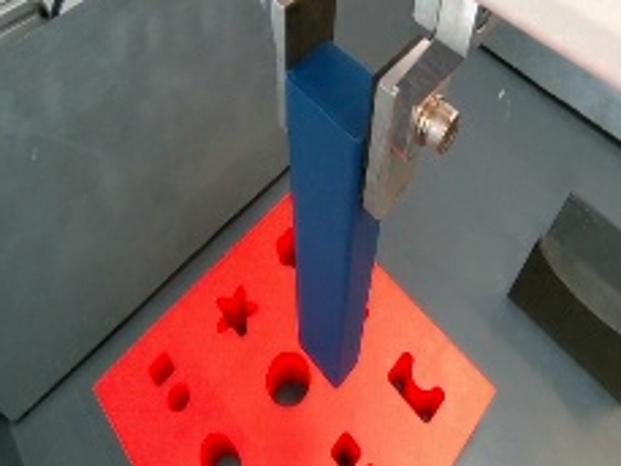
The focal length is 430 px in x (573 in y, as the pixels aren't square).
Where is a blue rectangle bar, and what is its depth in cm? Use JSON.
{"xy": [329, 93], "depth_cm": 13.7}
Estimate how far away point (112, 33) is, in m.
0.393
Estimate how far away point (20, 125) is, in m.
0.361
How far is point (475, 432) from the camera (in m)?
0.366
